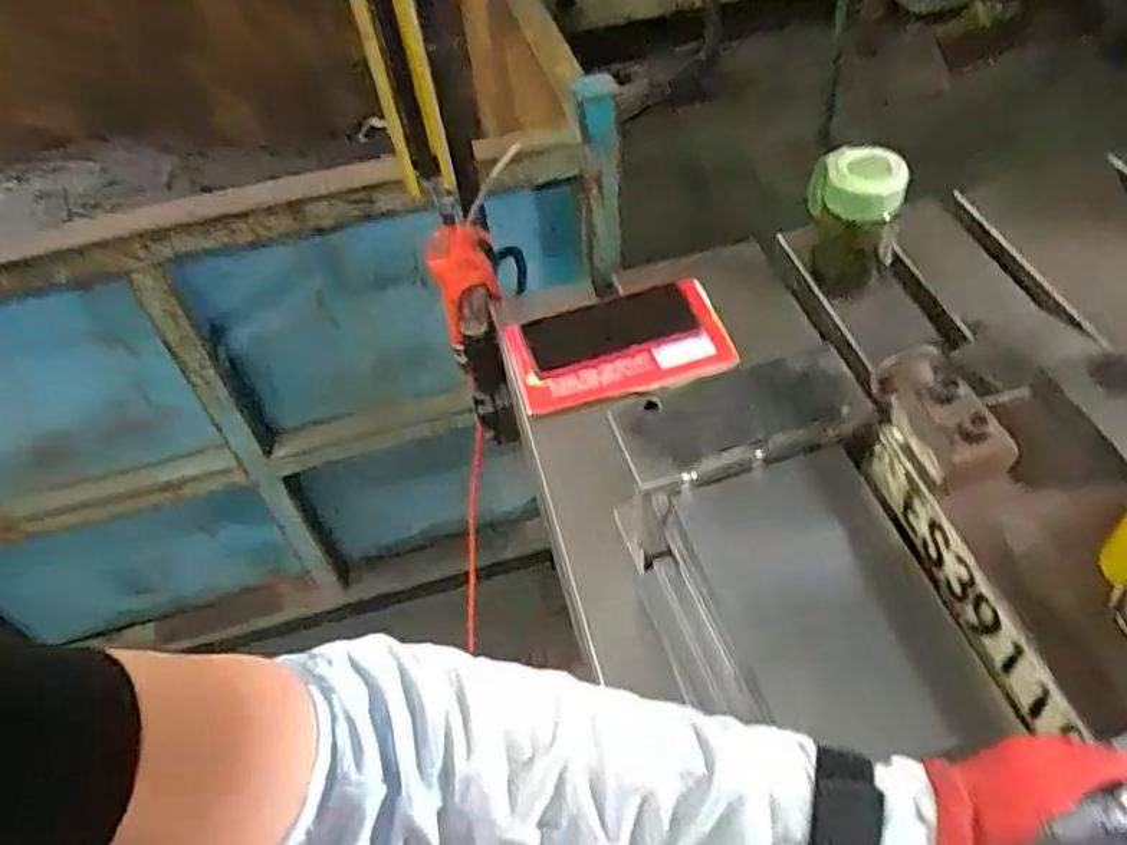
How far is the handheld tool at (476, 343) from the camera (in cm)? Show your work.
Opposite edges: (453, 219), (493, 440)
Real span across the view: about 23.4 cm
Apparent span = sqrt((493 - 453)^2 + (440 - 219)^2) = 225 px
Focal length: about 830 px
Depth = focal length * real span / apparent span = 830 * 23.4 / 225 = 86.3 cm
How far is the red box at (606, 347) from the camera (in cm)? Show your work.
Opposite edges: (513, 375), (722, 320)
Real span across the view: about 20.3 cm
Apparent span = sqrt((722 - 513)^2 + (375 - 320)^2) = 216 px
Depth = focal length * real span / apparent span = 830 * 20.3 / 216 = 78.0 cm
